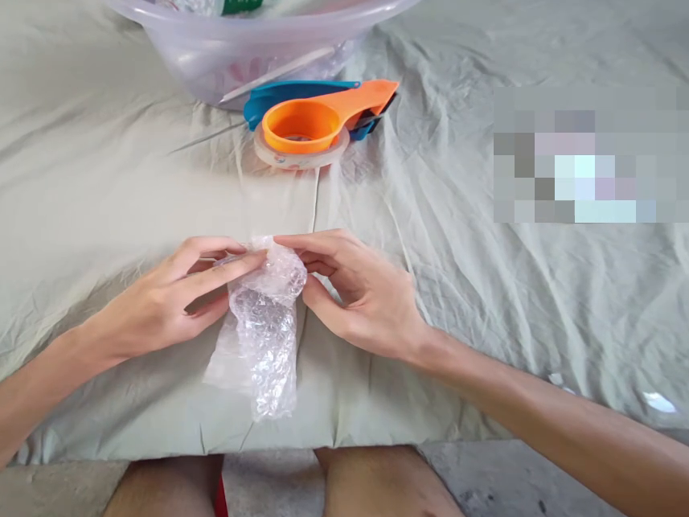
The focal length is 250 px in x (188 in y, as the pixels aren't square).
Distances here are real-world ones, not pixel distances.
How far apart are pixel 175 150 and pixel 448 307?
377 mm

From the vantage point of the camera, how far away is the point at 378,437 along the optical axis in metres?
0.245

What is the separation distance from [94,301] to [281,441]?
9.35 inches

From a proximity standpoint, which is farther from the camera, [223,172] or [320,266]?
[223,172]

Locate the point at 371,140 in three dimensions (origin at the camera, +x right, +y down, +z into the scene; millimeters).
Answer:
(29, -189, 359)

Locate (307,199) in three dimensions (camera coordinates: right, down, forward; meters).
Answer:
(-0.039, -0.088, 0.299)

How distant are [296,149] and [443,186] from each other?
0.594 feet

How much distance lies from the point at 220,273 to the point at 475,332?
0.852ft

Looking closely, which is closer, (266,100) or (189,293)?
(189,293)

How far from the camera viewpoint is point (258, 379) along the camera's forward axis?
147mm

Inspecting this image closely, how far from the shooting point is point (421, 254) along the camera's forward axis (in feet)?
1.062

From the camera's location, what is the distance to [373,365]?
0.264m

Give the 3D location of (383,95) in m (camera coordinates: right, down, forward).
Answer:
(0.035, -0.218, 0.305)

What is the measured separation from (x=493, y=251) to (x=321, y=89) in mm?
288

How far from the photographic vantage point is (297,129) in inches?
12.21

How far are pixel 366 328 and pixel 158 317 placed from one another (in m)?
0.143

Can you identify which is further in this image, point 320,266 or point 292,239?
point 320,266

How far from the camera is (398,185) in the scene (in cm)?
34.7

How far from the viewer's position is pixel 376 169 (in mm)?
344

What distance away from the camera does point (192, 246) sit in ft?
0.507

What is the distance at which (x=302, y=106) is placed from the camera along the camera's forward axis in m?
0.279
